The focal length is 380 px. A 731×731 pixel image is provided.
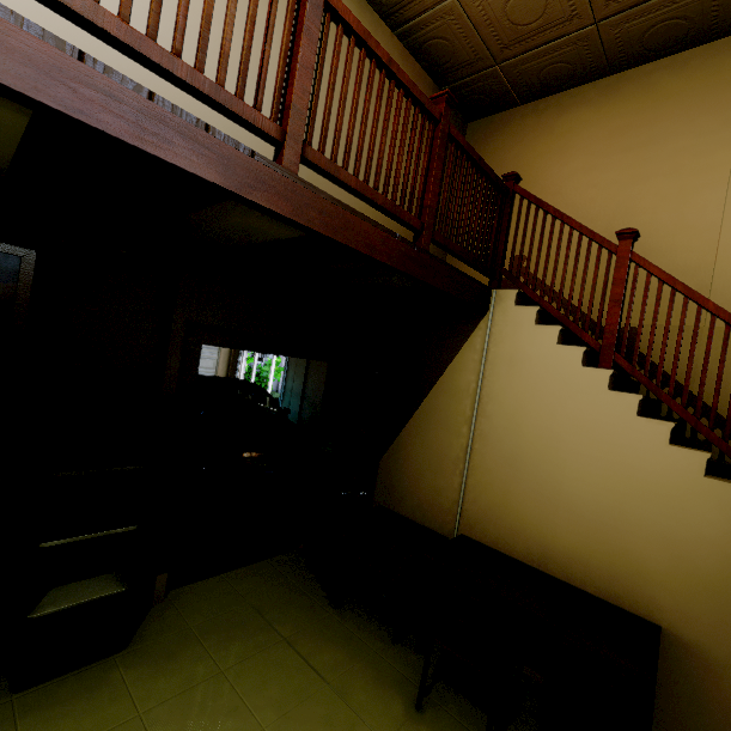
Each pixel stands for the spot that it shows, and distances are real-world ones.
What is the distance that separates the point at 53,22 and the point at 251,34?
5.20ft

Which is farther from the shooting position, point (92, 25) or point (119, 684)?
point (119, 684)

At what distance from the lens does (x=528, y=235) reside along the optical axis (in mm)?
4802

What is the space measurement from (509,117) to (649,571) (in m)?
5.32

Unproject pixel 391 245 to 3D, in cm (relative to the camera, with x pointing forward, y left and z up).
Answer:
(238, -16, 74)

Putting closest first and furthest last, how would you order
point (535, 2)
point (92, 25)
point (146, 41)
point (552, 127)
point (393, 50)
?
point (92, 25) < point (146, 41) < point (535, 2) < point (393, 50) < point (552, 127)

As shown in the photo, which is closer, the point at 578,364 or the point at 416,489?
the point at 578,364

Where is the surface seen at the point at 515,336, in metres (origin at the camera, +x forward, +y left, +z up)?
(3.28, -1.28, 0.24)

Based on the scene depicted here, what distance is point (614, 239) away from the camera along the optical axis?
4172 millimetres

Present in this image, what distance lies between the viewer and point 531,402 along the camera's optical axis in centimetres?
314

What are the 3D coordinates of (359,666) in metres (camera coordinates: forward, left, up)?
(2.77, 0.04, -2.18)

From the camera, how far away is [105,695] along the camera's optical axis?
2.25 meters

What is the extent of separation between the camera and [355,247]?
2153 millimetres

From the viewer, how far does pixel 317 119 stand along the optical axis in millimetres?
3633

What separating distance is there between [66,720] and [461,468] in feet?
9.98

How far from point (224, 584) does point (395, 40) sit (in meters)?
5.88

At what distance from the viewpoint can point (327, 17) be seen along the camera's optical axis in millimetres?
1869

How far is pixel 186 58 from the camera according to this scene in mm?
2742

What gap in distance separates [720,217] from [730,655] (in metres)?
3.57

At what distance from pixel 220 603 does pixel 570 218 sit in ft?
14.1

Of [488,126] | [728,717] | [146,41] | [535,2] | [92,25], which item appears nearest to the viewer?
[92,25]

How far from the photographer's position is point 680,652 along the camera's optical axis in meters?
2.41

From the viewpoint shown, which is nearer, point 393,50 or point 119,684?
point 119,684
